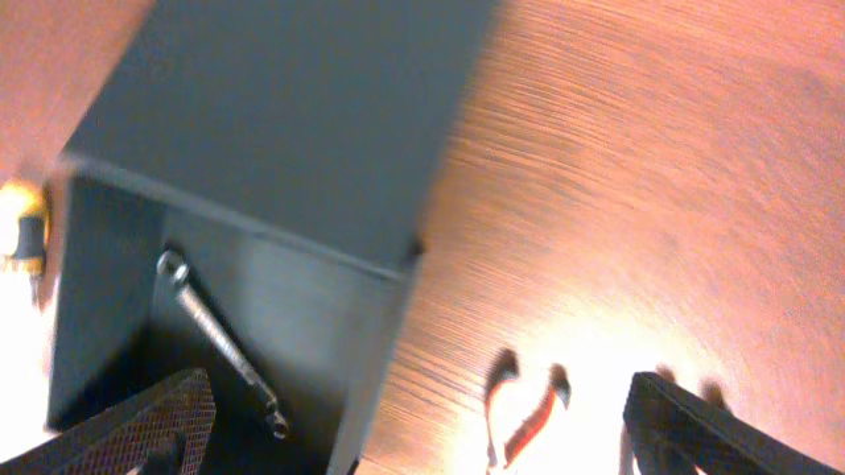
- planar gripper move to the red pliers at [508, 443]: right: 63 mm, down: 189 mm
- closest to fingertips between the yellow-and-black screwdriver at [24, 217] and the silver wrench at [172, 268]: the silver wrench
- gripper advance to level with the red pliers at [508, 443]: 143 mm
